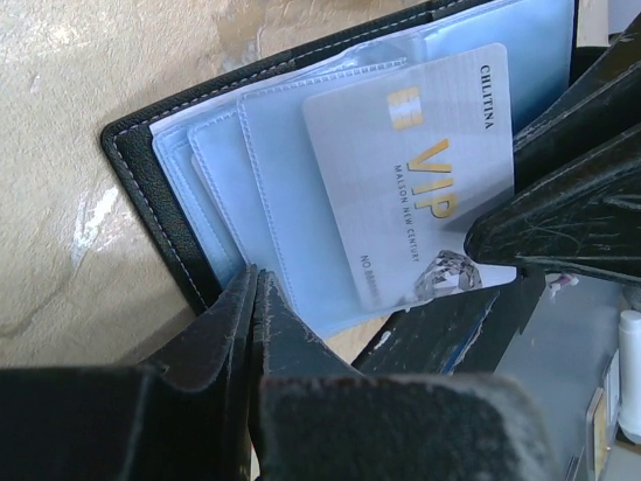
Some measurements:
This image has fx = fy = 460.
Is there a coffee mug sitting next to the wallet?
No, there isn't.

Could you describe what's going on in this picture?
Black gripper fingers reach over an open dark wallet or card holder with white stitching and clear plastic sleeves. A silvery card marked VIP and CHLITINA lies on the sleeves, touched by one of the fingers. The holder rests on a worn beige surface, with a grey area and a white object off to the right.

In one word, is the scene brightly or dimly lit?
Brightly

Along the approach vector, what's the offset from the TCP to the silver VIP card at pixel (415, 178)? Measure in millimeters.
15

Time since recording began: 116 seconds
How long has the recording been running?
The recording has been running for 116 seconds.

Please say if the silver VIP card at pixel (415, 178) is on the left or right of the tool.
right

